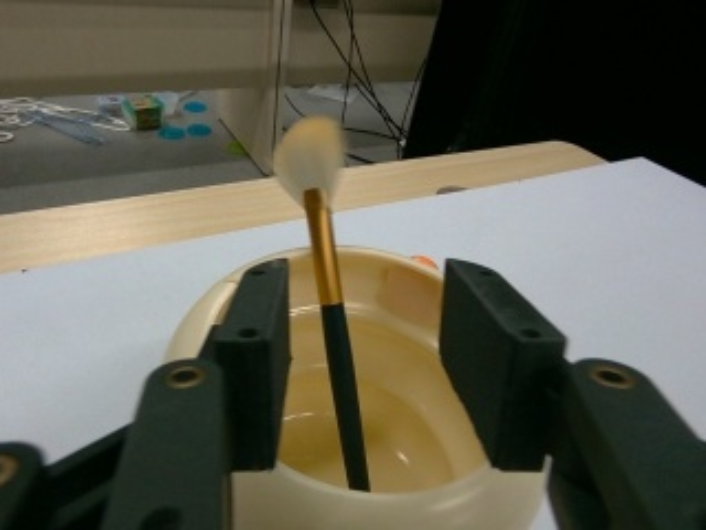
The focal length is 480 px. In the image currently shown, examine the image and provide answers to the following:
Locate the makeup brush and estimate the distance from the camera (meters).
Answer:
(334, 321), 0.110 meters

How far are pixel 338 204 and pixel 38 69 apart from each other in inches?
48.64

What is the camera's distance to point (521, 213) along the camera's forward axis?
0.407 meters

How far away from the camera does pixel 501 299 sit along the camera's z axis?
0.291 feet

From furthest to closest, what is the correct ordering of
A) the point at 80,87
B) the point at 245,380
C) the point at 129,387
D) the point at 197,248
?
the point at 80,87 > the point at 197,248 > the point at 129,387 > the point at 245,380

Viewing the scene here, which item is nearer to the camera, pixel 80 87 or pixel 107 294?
pixel 107 294

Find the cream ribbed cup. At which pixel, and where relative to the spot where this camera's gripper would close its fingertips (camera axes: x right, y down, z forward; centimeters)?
(409, 387), offset (1.7, 3.8, 6.5)

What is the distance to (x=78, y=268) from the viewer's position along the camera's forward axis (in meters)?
0.272

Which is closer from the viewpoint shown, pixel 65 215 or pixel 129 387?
pixel 129 387

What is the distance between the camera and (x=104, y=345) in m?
0.231

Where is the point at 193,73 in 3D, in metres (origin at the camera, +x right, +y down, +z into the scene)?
(-0.478, -0.569, 1.401)

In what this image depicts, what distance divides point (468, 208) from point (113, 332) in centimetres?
28.0

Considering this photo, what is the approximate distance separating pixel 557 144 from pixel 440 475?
1.745ft

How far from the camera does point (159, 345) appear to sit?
0.779 ft

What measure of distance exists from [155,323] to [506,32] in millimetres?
1257

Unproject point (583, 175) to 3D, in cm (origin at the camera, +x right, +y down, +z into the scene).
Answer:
(22.8, -8.9, 48.5)

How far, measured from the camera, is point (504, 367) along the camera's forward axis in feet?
0.258

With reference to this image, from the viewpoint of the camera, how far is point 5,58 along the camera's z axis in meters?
1.164

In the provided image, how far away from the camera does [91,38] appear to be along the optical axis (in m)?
1.224
